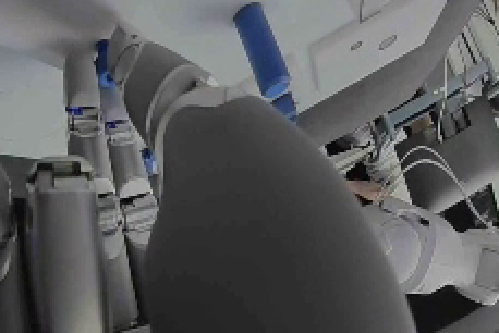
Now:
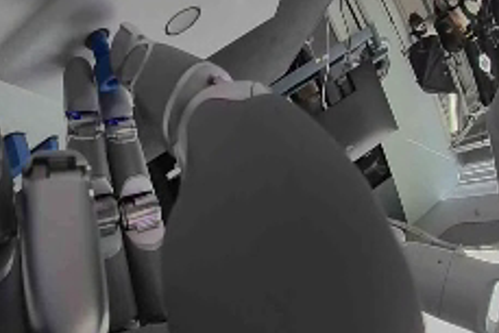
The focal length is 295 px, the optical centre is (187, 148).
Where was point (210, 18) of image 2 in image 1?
[393, 45]
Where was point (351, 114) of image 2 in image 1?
[465, 149]
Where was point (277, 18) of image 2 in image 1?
[421, 49]
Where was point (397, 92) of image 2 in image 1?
out of view
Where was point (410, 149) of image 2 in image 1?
out of view
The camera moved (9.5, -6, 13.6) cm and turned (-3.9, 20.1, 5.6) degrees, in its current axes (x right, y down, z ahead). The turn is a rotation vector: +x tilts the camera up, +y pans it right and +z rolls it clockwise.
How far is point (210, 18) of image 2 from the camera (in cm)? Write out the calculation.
Match in image 1: (393, 45)
Lens distortion: too large to triangulate
Depth ≈ 18.6 cm
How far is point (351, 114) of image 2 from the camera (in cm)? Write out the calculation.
Match in image 1: (465, 149)
Lens distortion: too large to triangulate
Depth ≈ 133.1 cm
